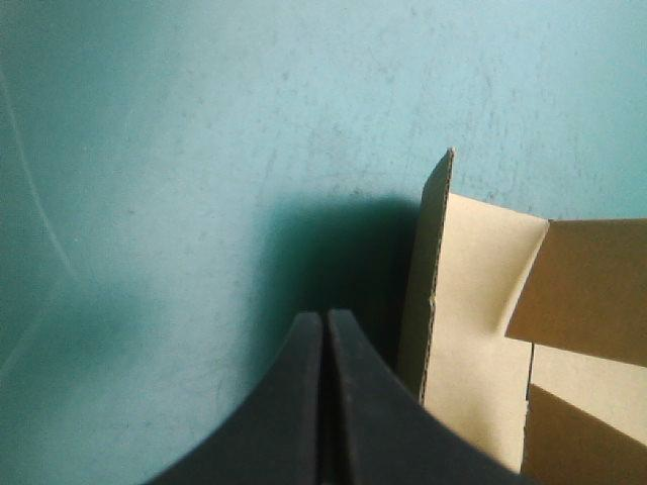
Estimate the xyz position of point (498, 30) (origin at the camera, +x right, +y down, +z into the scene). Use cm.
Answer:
(13.6, -14.2, 38.2)

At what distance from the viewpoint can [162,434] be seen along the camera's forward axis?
0.777ft

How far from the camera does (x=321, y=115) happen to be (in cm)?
29.9

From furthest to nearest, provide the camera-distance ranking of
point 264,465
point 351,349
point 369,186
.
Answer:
point 369,186 → point 351,349 → point 264,465

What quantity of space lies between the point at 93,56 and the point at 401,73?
0.614ft

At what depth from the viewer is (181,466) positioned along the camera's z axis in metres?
0.06

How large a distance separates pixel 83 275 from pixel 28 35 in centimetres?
11.2

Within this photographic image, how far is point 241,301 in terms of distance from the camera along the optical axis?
26.2cm

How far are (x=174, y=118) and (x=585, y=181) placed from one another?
13.07 inches

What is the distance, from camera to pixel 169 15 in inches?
10.27

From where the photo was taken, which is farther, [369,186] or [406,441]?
[369,186]

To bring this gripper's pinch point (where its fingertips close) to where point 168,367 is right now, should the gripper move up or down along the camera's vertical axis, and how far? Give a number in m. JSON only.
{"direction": "down", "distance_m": 0.040}

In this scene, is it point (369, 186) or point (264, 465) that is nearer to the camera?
point (264, 465)

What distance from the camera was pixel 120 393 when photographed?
0.755 ft

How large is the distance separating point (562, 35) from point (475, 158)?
0.16 metres

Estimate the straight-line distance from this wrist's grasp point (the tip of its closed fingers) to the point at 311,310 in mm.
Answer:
162

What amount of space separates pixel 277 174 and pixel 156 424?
5.50 inches

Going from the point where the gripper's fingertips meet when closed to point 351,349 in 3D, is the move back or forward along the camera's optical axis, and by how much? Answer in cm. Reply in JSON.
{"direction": "back", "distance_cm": 2.4}

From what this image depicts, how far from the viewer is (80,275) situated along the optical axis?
22.8 cm

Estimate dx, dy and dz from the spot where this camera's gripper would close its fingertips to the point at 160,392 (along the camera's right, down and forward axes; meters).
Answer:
(-0.077, 0.051, 0.118)

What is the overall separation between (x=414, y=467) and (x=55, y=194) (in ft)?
0.70

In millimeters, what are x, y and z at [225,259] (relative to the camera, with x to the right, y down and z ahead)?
(-49, 22, 261)

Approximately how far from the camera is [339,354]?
94 millimetres

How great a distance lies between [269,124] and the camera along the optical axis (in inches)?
11.07

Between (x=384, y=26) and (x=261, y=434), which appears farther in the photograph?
(x=384, y=26)

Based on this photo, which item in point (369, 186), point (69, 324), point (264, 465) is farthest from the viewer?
point (369, 186)

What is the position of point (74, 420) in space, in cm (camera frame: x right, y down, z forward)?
(-10.7, 8.9, 22.0)
